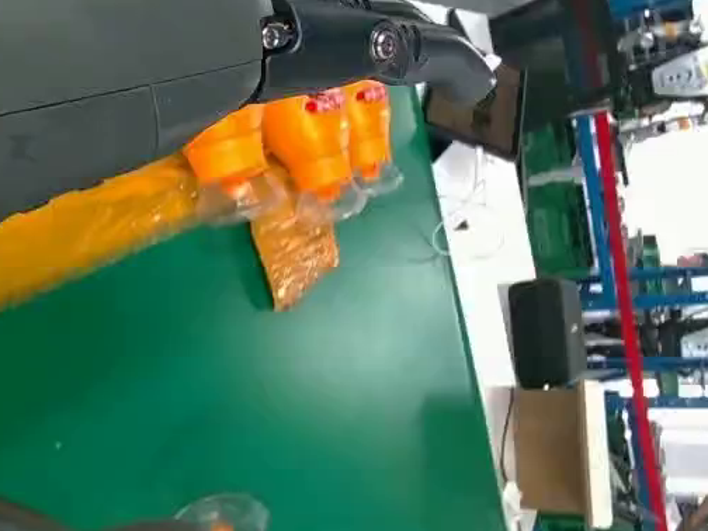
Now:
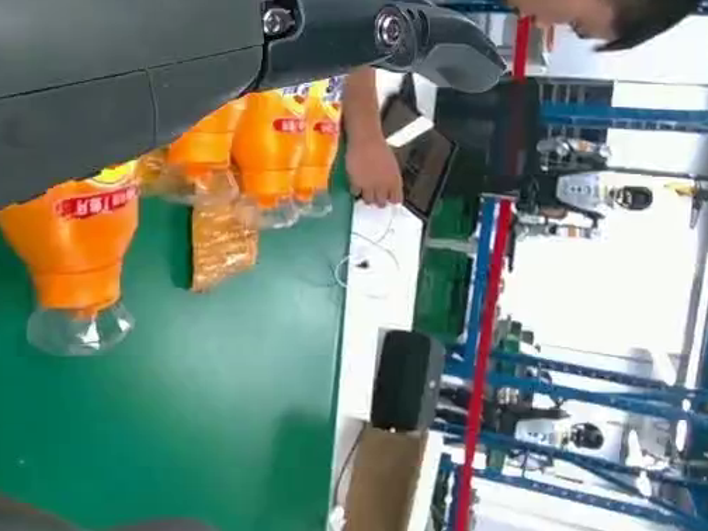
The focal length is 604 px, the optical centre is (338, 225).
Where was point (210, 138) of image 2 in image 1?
[233, 144]
